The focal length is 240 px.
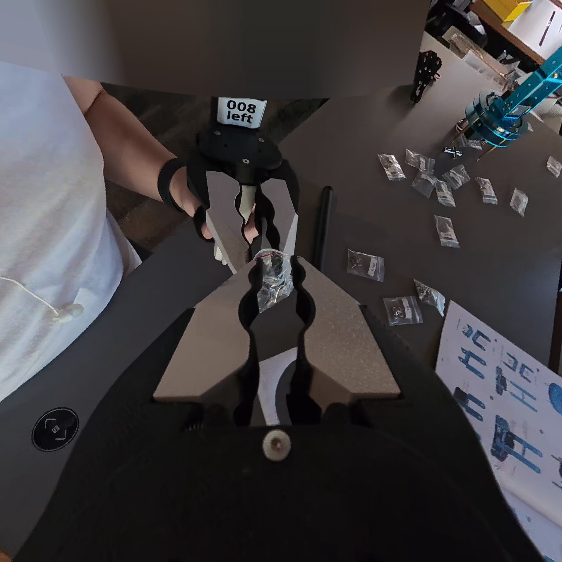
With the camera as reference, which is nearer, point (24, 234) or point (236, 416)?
point (24, 234)

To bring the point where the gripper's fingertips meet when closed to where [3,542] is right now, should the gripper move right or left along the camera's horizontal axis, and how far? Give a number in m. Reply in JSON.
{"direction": "left", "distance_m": 0.218}

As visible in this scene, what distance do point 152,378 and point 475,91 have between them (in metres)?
0.955

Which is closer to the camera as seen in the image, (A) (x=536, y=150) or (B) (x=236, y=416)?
(B) (x=236, y=416)

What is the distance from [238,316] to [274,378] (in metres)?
0.203

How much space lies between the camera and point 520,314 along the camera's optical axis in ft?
1.348

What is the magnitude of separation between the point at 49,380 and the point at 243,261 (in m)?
0.237

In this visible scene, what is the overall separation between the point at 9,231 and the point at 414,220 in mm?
503

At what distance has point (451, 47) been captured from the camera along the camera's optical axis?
1.476 meters

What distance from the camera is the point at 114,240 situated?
274 millimetres

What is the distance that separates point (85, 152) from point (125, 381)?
0.790 feet

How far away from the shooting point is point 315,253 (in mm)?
334

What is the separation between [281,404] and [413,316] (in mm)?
232

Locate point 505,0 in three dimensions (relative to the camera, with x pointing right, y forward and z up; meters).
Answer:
(1.566, 1.648, 1.960)

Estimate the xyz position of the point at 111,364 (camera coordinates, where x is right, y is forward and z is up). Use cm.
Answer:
(-17.4, 24.2, -8.6)

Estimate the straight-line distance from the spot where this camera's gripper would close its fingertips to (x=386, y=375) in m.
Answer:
0.099

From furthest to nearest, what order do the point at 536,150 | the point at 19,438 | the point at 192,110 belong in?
the point at 192,110 → the point at 536,150 → the point at 19,438

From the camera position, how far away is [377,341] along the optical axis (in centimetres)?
7.9

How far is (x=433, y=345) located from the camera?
347 mm

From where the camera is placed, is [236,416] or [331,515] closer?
[331,515]

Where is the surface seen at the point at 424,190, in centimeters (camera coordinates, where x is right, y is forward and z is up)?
(27.4, 45.1, 17.3)

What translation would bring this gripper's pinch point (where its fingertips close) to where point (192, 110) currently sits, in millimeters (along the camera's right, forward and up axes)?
(-645, 1568, 1229)

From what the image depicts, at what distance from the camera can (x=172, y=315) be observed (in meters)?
0.271

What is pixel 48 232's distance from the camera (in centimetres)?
19.0

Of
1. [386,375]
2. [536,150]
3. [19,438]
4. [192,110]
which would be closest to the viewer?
[386,375]

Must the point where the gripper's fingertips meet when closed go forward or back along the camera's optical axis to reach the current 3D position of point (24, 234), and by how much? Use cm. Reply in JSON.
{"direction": "forward", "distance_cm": 2.2}

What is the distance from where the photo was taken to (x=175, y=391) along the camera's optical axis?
6.5cm
